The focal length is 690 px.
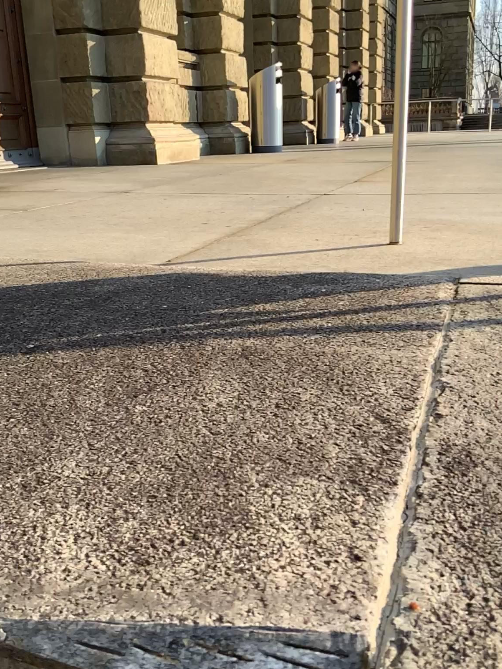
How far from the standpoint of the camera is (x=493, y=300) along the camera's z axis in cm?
147

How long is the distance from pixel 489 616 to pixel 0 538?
46cm

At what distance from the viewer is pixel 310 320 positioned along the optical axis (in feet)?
4.40

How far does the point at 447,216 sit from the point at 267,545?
8.49ft

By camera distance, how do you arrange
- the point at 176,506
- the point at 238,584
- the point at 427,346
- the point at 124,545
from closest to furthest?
the point at 238,584 < the point at 124,545 < the point at 176,506 < the point at 427,346

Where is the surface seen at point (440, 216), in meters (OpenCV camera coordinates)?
(0.83, -0.52, 3.01)

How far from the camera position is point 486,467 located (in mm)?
767

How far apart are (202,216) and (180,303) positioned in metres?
2.00

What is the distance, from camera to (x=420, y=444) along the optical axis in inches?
32.5

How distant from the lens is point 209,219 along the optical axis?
328 centimetres

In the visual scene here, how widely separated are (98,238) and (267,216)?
3.27 feet

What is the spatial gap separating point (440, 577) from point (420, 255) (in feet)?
5.26

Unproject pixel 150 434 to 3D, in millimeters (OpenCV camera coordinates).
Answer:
(-127, 127, 877)

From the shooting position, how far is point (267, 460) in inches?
31.7

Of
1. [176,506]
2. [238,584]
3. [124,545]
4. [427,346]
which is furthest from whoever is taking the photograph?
[427,346]

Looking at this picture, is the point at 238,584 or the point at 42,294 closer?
the point at 238,584

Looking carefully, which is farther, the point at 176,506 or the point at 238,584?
the point at 176,506

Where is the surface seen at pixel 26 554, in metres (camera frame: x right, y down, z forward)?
(-0.21, 0.21, 0.65)

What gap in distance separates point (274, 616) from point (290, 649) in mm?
32

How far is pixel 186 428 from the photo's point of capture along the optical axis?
0.89 metres

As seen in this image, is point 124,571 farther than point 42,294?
No

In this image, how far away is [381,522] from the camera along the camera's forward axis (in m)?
0.68

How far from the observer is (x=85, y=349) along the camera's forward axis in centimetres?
120
